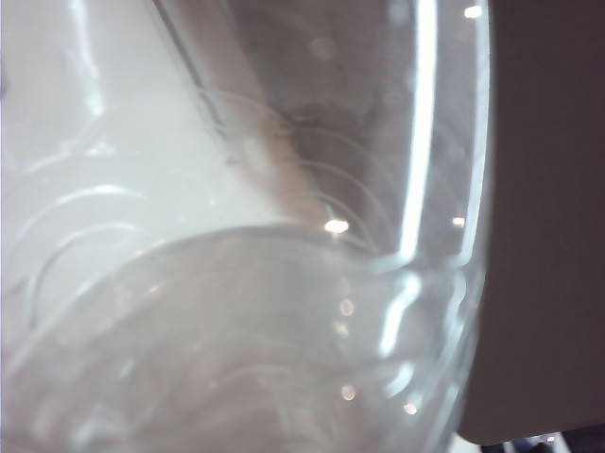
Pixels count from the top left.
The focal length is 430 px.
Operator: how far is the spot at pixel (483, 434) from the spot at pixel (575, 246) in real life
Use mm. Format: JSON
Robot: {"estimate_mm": 238}
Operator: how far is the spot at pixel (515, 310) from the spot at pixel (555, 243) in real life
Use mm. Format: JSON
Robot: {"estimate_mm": 78}
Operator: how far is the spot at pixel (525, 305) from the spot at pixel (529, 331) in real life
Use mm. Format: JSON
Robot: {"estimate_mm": 28}
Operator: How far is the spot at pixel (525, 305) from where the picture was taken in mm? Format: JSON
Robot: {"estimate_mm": 419}
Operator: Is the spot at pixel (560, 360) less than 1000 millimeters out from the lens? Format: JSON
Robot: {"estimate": true}
